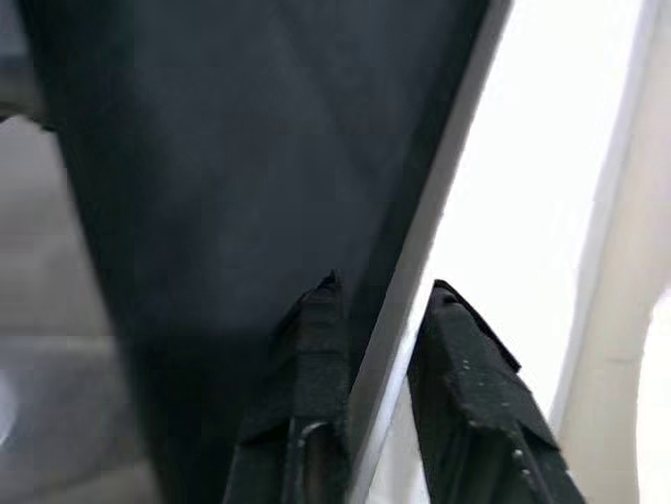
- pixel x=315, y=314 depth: 72 millimeters.
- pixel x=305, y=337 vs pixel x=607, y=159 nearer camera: Pixel x=305, y=337.
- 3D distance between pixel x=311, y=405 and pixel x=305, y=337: 13 millimeters.
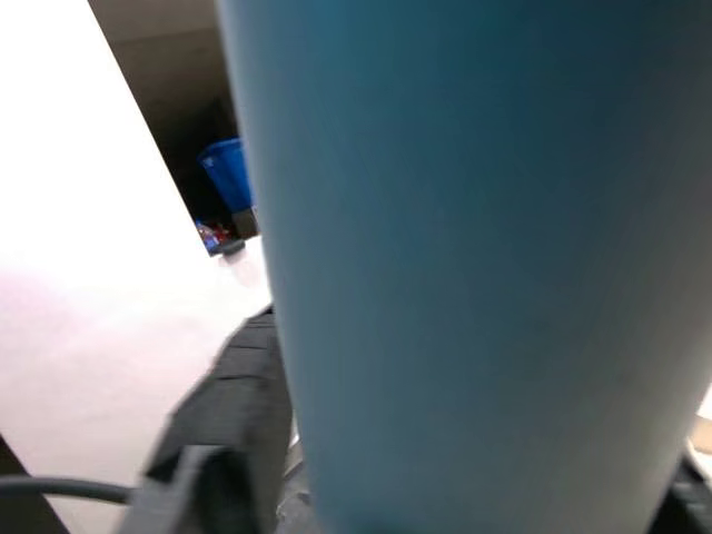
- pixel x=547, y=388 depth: 53 millimeters.
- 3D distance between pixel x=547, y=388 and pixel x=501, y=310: 11 millimeters.
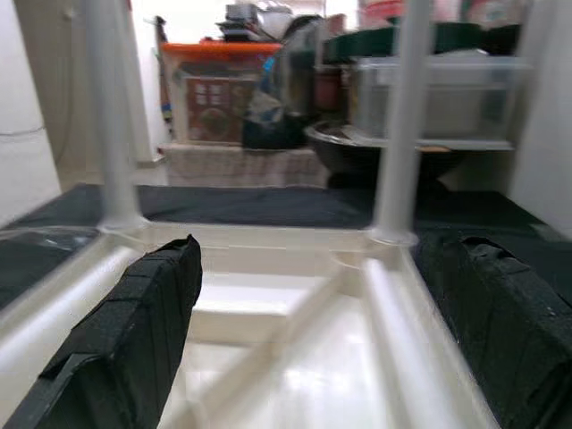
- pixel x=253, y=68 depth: 976 millimeters.
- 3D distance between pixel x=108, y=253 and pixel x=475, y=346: 386 millimeters.
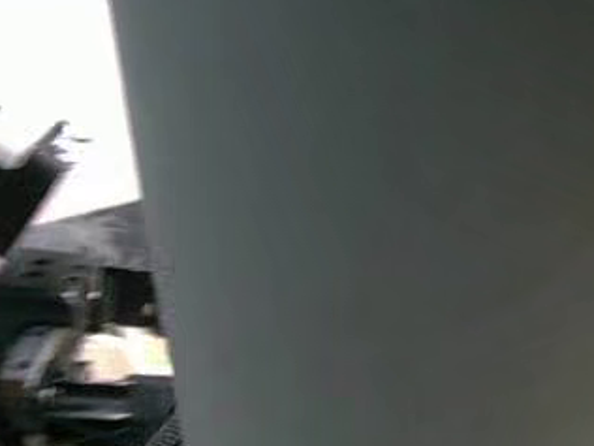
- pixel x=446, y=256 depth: 49 millimeters.
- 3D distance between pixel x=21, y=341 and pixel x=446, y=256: 252 millimeters.
